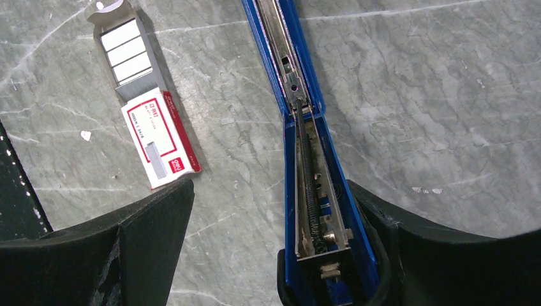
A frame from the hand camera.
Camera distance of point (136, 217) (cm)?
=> About 9.2 centimeters.
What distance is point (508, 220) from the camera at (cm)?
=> About 19.5 centimeters.
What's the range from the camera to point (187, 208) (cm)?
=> About 14.2 centimeters.
